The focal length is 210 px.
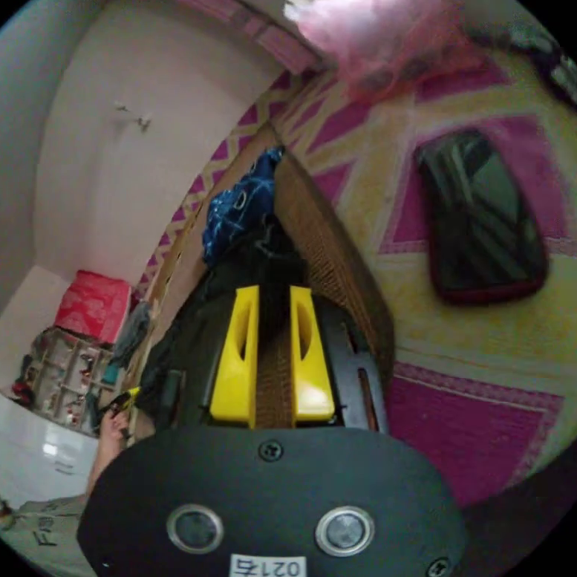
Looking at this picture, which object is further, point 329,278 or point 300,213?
point 300,213

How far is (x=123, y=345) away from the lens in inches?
37.39

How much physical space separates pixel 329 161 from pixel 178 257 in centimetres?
136.2

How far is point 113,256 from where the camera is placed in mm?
2445

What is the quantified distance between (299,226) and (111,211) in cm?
287.1

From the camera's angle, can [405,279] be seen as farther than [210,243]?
No

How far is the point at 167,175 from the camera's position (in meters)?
1.851

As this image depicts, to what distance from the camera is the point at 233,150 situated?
177.7 centimetres

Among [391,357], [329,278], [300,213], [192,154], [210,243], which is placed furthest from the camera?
[192,154]

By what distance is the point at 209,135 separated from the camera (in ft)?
5.388

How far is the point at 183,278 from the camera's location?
944 millimetres

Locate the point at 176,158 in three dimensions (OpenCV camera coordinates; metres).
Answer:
(-1.124, -1.326, 1.746)

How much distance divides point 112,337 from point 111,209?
5.771 ft

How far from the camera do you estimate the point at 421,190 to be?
0.660 feet

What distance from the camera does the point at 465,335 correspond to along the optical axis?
0.416 feet

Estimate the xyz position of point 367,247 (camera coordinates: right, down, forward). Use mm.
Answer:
(91, -47, 236)

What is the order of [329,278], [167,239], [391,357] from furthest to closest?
[167,239], [329,278], [391,357]

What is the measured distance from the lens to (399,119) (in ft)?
0.937

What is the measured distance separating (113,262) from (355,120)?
11.398 ft

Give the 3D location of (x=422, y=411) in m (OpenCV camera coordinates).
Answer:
(0.104, 0.093, 0.127)

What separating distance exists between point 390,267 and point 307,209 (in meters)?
0.214

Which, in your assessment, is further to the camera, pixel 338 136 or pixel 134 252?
pixel 134 252

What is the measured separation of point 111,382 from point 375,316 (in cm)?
370.6
